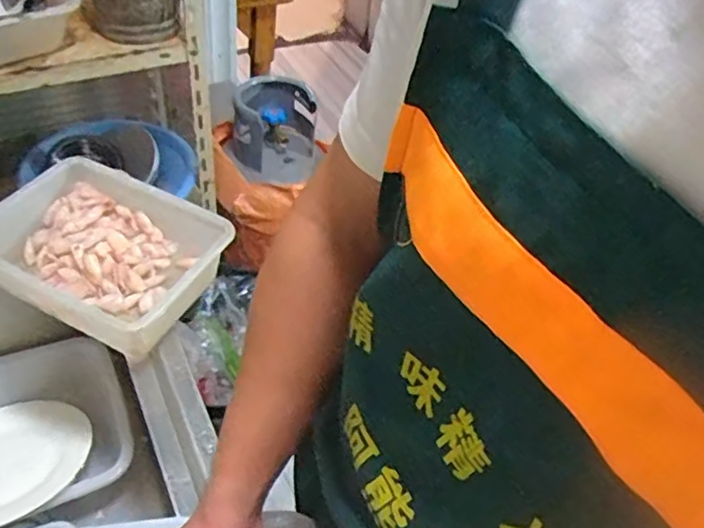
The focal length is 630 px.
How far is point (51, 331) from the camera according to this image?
35.84 inches

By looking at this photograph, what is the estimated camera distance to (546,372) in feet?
0.819

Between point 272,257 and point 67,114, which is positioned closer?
point 272,257

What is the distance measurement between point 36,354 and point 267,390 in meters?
0.617

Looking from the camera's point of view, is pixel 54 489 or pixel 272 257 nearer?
pixel 272 257

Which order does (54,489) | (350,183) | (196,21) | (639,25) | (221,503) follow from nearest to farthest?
(639,25) → (350,183) → (221,503) → (54,489) → (196,21)

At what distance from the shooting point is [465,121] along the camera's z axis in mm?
264

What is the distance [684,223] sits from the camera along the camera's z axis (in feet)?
0.675

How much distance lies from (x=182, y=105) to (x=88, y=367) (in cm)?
71.7

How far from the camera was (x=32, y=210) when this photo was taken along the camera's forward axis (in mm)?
806

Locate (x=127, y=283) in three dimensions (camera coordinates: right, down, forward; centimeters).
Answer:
(-29.1, 2.5, 78.8)

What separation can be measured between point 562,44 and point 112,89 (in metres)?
1.205

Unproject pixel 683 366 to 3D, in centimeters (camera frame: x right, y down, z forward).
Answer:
(10.8, 3.4, 21.2)

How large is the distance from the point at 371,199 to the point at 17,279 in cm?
50.4

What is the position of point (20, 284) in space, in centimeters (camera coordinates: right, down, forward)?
(-40.0, 2.4, 72.6)

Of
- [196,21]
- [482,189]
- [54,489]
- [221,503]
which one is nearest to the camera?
[482,189]

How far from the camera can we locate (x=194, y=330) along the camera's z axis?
1257mm

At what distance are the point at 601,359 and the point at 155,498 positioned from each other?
2.668ft

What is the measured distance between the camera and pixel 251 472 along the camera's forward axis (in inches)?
18.68

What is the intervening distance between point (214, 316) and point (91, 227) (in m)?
0.507

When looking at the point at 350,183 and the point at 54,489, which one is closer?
the point at 350,183

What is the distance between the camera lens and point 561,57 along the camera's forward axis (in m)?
0.229

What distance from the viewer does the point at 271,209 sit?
4.565 feet
